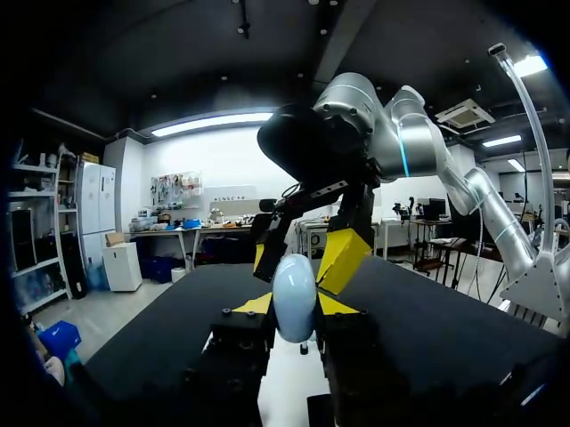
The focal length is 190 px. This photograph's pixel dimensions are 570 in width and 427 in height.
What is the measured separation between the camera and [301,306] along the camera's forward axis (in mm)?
89

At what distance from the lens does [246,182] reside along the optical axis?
9.833 feet

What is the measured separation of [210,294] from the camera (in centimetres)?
39.6

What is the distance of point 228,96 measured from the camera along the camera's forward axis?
2.453 metres

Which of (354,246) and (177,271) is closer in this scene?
(354,246)

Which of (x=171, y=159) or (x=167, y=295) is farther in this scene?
(x=171, y=159)

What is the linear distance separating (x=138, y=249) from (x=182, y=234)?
90.7cm

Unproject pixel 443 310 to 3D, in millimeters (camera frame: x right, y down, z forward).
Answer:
(282, 167, 254)

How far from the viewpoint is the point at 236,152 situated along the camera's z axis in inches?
116.96

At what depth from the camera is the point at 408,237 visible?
3.275 meters

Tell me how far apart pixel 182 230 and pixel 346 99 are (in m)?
2.734

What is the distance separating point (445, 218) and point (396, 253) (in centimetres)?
126.1

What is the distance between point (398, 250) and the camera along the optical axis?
340.4cm

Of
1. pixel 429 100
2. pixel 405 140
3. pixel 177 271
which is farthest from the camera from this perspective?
pixel 429 100

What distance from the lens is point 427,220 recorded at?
227.7cm

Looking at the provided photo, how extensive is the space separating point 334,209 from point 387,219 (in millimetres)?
936

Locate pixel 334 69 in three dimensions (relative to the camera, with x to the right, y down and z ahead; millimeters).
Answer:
(490, -2094, 1875)

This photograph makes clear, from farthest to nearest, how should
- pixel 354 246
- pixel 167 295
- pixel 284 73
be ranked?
pixel 284 73, pixel 167 295, pixel 354 246

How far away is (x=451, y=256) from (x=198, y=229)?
14.508 feet

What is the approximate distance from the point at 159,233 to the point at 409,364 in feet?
10.013

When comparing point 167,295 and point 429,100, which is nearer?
point 167,295

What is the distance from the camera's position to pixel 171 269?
2.233 meters

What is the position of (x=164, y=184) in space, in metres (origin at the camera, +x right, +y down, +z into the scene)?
(-2.483, -0.734, 2.790)
